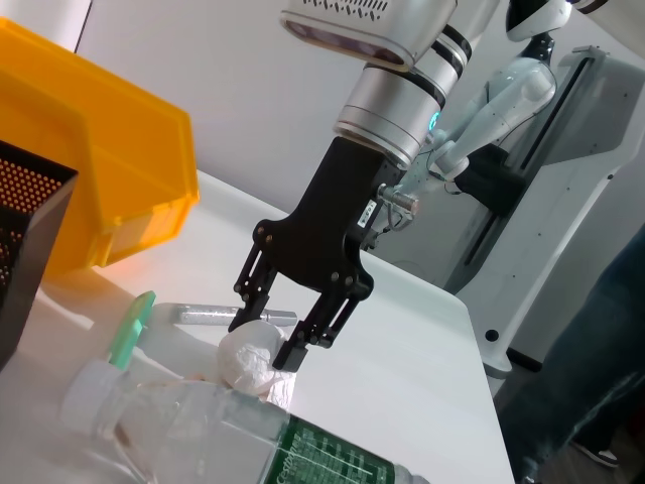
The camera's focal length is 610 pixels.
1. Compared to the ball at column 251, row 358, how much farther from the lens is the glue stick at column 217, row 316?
~0.08 metres
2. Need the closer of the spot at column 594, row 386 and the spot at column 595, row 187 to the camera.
The spot at column 594, row 386
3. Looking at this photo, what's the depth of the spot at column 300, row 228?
~0.37 metres
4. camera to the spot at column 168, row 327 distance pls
~0.42 metres
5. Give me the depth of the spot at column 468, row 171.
~1.84 metres
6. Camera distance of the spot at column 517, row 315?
~1.91 metres
